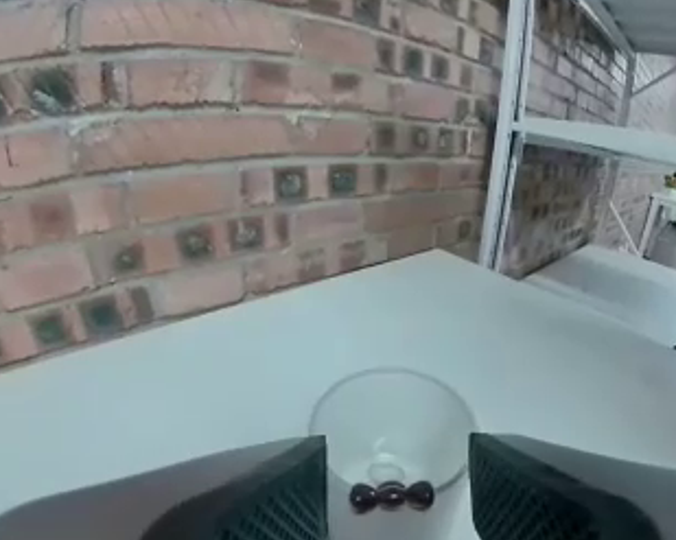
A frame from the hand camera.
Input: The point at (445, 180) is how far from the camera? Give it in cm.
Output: The camera is 58.0 cm from the point at (445, 180).
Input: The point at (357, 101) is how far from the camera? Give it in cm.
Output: The camera is 43.4 cm from the point at (357, 101).
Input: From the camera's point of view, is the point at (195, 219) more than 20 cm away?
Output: Yes
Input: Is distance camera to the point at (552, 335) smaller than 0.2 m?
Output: No
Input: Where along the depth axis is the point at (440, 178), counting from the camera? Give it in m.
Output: Maybe 0.573 m.
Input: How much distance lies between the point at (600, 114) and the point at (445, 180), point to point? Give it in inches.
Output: Around 35.9 in, point to point.
